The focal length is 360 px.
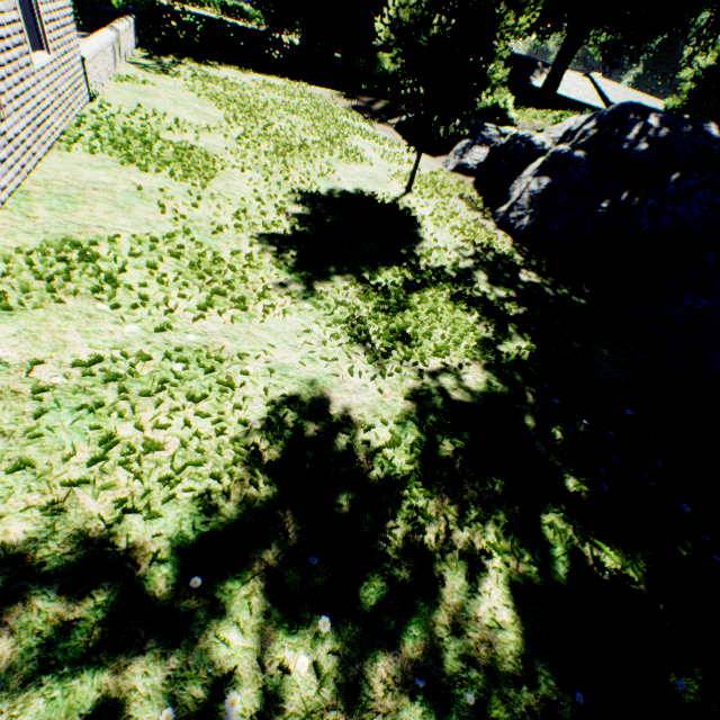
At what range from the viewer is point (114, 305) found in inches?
128

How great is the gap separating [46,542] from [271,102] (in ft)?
49.2

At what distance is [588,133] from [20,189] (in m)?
11.9

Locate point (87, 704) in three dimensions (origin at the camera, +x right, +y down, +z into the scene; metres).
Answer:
(-1.23, 1.55, 1.62)

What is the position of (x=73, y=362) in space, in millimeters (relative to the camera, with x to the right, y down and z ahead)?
(-2151, 21, 2705)

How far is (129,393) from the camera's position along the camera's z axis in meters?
2.73

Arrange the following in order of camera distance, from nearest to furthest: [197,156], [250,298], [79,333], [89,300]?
[79,333]
[89,300]
[250,298]
[197,156]

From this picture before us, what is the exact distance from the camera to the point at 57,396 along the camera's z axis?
255 cm

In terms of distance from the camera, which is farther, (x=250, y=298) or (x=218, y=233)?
(x=218, y=233)

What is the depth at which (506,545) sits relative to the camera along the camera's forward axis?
292 centimetres

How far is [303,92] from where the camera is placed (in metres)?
15.7

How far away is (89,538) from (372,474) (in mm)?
1949

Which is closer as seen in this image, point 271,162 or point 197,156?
point 197,156

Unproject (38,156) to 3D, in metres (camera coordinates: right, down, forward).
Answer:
(-4.77, -3.01, 5.34)

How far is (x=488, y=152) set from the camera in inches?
448

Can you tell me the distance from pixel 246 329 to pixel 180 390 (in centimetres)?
115

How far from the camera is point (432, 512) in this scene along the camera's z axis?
9.73 feet

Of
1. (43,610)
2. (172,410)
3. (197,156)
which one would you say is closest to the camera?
(43,610)

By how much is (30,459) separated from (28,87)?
6014mm

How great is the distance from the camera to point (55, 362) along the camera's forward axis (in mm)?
2715

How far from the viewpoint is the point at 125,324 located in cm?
323

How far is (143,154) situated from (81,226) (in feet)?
9.34

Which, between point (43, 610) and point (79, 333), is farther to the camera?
point (79, 333)
